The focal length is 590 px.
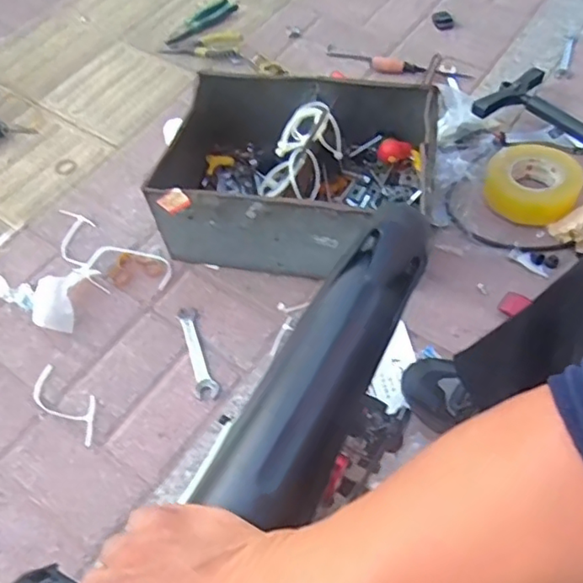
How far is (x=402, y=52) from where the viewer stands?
1.24m

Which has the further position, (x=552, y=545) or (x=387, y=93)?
(x=387, y=93)

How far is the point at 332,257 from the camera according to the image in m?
0.87

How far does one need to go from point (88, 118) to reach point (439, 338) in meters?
0.79

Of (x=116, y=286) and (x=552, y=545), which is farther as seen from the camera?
(x=116, y=286)

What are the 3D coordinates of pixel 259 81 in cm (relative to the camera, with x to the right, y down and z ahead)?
(-5.3, -34.4, 96.2)

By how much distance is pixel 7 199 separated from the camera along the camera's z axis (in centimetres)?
105.6

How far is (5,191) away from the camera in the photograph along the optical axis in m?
1.06

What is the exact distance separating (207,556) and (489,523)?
139mm

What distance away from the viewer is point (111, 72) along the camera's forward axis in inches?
47.61

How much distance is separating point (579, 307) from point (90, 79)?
111.0 cm

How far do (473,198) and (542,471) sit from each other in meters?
0.80

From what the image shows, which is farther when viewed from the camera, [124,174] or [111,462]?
[124,174]

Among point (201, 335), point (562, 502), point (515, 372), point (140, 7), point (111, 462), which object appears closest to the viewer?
point (562, 502)

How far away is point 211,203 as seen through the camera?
32.75 inches

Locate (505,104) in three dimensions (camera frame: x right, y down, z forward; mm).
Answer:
(378, -332, 1041)

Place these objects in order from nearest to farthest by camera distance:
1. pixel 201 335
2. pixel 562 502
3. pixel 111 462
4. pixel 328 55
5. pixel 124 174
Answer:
pixel 562 502 < pixel 111 462 < pixel 201 335 < pixel 124 174 < pixel 328 55

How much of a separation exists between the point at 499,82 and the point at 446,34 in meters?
0.21

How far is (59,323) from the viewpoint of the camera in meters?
0.89

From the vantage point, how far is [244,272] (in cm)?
95.3

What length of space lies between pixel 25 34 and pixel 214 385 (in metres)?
1.03

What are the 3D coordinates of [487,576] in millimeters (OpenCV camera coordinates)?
(78, 114, 234)

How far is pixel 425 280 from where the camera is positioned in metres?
0.92
